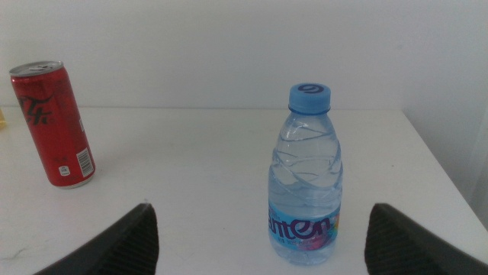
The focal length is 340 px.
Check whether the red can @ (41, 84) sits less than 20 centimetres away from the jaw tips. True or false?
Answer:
false
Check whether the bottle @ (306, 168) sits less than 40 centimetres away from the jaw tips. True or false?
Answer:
true
